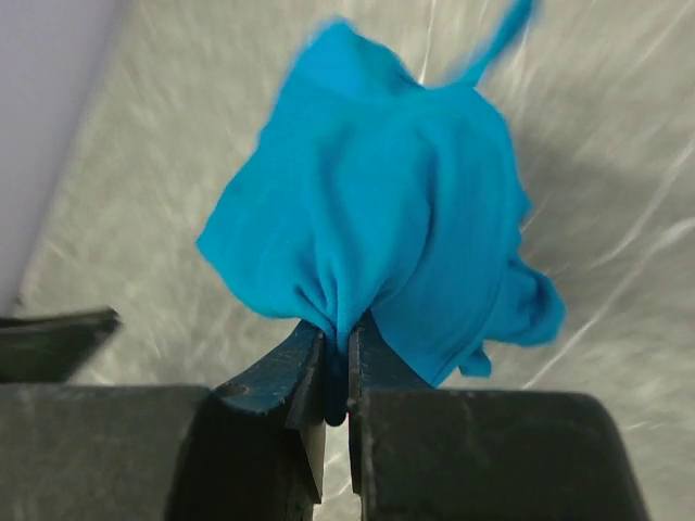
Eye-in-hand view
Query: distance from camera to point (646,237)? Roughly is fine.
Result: 15 inches
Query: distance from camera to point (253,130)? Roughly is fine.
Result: 21 inches
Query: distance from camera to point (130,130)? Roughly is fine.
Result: 24 inches
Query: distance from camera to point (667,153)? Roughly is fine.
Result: 15 inches
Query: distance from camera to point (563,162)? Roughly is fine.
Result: 16 inches
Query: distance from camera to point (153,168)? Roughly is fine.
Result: 23 inches
